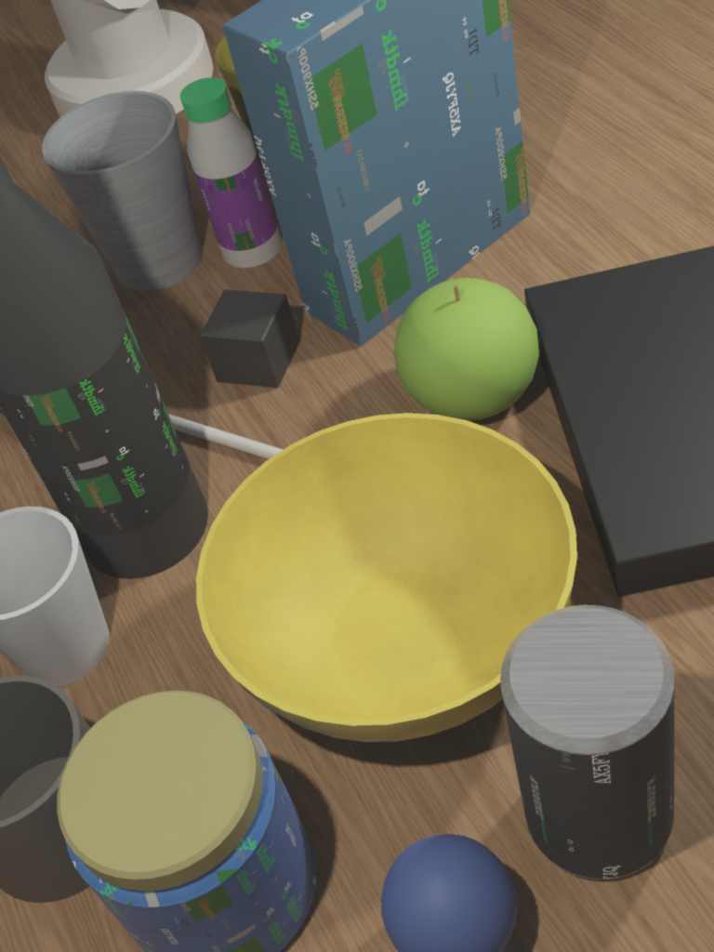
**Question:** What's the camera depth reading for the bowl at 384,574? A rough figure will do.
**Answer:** It's 683mm away.

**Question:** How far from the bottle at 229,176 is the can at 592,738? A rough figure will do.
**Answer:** roughly 488mm

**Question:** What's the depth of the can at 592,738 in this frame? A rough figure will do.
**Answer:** That's 469mm.

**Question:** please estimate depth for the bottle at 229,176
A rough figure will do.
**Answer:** Estimated at 823mm.

